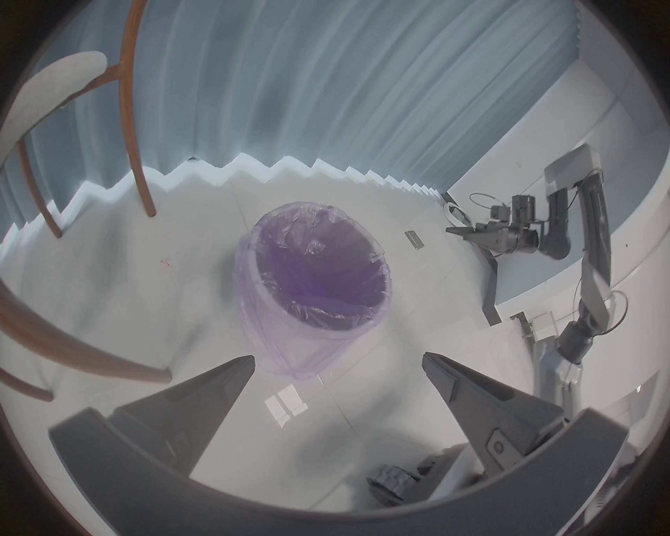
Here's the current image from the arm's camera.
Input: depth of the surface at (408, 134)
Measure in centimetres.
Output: 83.6 centimetres
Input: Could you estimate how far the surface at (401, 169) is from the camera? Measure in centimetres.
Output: 114.7 centimetres
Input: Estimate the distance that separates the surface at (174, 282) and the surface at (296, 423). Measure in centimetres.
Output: 41.8 centimetres
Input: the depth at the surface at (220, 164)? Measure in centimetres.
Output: 50.8 centimetres
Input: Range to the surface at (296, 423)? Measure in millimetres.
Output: 311 millimetres
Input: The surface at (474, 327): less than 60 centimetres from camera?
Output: no
